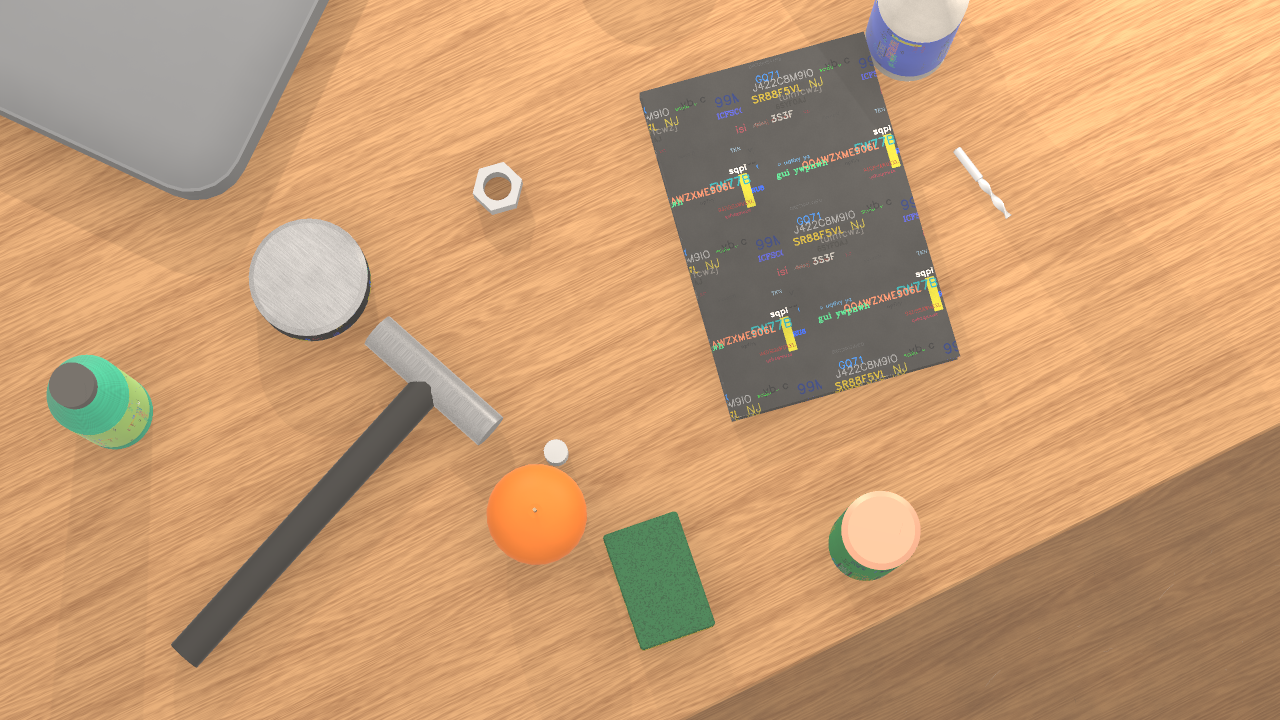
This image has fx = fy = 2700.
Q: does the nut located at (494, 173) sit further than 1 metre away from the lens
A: yes
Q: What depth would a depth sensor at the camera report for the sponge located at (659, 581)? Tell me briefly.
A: Somewhere near 1.91 metres.
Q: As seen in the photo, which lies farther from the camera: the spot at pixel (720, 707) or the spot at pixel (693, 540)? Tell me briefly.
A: The spot at pixel (720, 707) lies farther out.
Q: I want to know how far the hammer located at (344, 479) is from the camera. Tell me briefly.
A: Its depth is about 1.92 metres.
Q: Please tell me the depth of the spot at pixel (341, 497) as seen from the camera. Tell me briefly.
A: Looks like 1.92 metres.
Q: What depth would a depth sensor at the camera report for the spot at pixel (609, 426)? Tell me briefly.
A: 1.95 metres or so.
